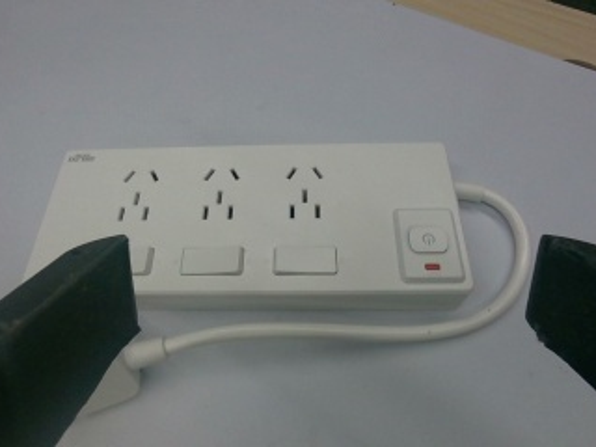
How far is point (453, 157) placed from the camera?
0.804ft

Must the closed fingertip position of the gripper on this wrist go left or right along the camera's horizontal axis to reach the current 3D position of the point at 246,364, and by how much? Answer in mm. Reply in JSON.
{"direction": "left", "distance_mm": 32}

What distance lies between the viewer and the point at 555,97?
0.861ft

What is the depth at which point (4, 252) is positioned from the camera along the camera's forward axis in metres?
0.23

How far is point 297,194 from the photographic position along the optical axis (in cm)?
20.9

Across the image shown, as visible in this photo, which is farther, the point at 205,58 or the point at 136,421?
the point at 205,58

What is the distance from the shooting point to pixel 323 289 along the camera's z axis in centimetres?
18.5

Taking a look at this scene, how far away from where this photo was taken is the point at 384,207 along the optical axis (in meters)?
0.20

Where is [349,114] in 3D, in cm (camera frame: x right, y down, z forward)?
(3.3, -7.1, 26.6)

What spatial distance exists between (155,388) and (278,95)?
7.68 inches

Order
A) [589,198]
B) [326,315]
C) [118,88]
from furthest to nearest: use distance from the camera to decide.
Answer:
[118,88], [589,198], [326,315]

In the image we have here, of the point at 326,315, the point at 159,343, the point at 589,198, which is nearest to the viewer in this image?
the point at 159,343

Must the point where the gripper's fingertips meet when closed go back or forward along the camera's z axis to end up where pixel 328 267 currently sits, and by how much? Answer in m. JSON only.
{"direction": "forward", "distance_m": 0.076}

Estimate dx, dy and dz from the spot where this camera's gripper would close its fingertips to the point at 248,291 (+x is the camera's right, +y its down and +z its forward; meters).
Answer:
(-0.030, 0.025, 0.074)

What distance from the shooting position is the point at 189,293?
0.19 meters

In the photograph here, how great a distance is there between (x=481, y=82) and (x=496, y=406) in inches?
7.96

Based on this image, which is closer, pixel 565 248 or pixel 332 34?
pixel 565 248

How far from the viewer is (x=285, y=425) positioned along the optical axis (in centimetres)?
18.1

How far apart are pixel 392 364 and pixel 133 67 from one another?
27.1 centimetres

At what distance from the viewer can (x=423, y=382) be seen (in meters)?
0.19

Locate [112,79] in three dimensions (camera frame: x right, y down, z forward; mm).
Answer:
(-137, -107, 295)

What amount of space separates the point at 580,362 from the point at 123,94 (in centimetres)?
30.0

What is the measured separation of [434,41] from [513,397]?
0.24 meters

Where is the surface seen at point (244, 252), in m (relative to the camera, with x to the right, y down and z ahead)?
(-0.026, 0.014, 0.195)

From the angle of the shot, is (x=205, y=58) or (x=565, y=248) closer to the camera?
(x=565, y=248)

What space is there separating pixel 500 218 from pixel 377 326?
9.7cm

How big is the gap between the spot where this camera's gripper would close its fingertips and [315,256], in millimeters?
79
